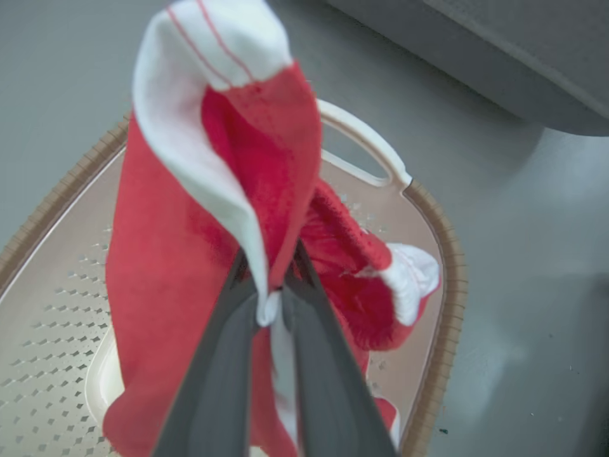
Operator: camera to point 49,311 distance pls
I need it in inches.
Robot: Point 49,311 has a depth from the camera of 7.7 inches.
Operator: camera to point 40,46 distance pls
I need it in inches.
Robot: Point 40,46 has a depth from the camera of 13.9 inches.
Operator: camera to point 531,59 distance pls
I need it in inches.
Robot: Point 531,59 has a depth from the camera of 10.9 inches.
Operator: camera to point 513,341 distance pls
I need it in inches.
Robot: Point 513,341 has a depth from the camera of 13.7 inches.
